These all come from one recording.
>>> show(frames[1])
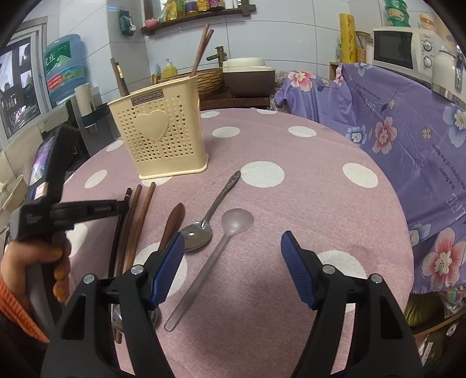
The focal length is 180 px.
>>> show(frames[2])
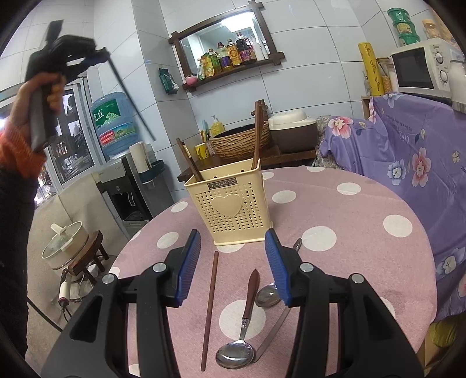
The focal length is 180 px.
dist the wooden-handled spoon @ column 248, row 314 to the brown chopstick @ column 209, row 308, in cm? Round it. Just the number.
7
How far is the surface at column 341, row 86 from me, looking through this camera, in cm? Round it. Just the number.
92
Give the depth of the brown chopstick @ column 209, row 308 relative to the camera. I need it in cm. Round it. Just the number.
24
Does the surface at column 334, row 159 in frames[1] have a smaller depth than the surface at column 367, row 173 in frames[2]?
yep
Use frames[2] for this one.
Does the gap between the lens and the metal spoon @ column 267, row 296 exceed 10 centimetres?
yep
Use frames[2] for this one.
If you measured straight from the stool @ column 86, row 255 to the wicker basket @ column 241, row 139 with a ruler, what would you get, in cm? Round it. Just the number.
87
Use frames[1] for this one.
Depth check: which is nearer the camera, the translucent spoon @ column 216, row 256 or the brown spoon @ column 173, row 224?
translucent spoon
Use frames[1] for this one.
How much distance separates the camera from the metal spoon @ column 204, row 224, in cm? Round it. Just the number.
21
